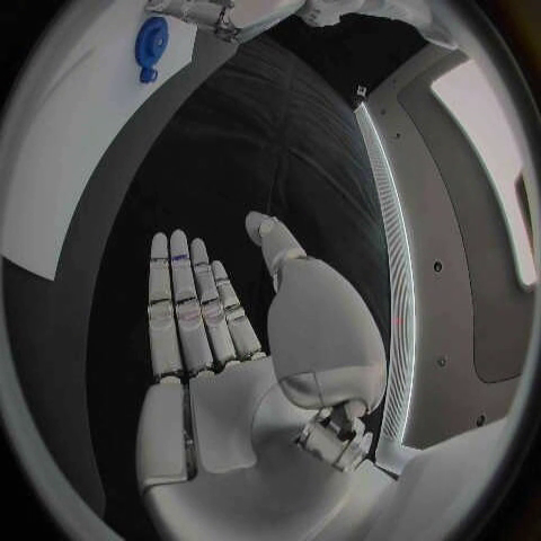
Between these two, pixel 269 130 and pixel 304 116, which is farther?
pixel 304 116

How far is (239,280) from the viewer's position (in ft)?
1.883

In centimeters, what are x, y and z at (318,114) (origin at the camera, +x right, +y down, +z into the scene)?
(50.9, -122.9, 113.8)

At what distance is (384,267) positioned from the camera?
1.217m

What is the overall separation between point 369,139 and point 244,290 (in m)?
2.480

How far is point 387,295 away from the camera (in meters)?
1.170

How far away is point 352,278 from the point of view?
91.4 cm

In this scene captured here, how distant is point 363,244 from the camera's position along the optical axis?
1.063 m

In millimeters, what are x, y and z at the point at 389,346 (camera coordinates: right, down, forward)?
(1170, 583, 1093)

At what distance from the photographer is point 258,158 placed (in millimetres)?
698

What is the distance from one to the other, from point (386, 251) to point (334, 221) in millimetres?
896

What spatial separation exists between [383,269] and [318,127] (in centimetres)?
121.2

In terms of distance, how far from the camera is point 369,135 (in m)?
1.605

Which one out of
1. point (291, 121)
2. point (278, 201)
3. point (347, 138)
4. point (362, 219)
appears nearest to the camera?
point (278, 201)

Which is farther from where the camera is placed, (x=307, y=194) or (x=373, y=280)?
(x=373, y=280)

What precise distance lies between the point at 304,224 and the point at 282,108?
0.776m

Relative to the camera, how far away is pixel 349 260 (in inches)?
36.80
